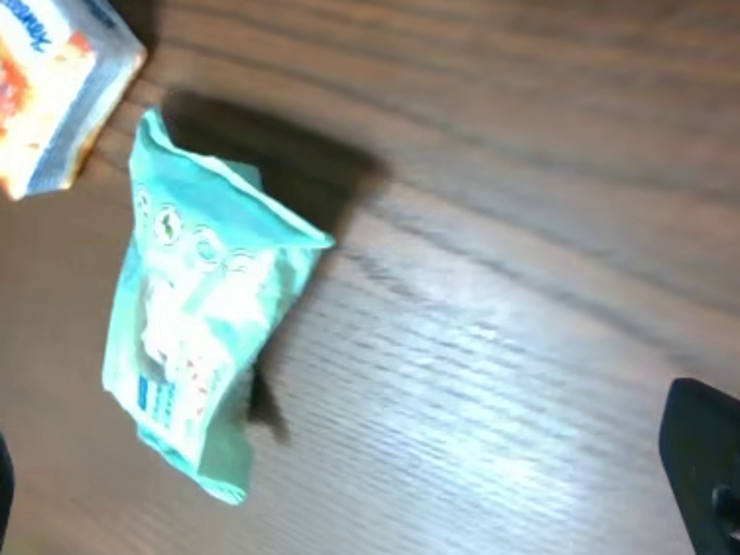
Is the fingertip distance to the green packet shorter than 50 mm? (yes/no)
No
